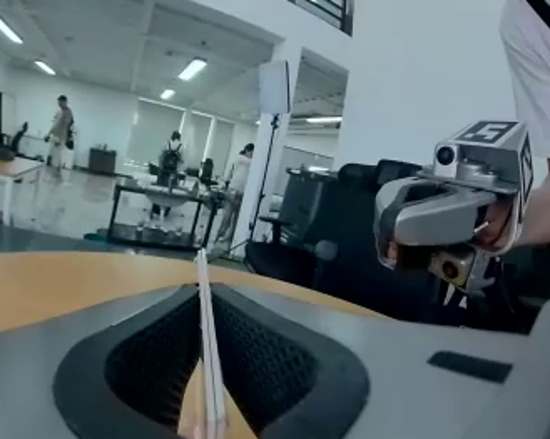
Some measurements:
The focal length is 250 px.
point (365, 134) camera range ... 7.9ft.
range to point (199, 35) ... 8.1ft.
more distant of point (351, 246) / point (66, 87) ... Point (66, 87).
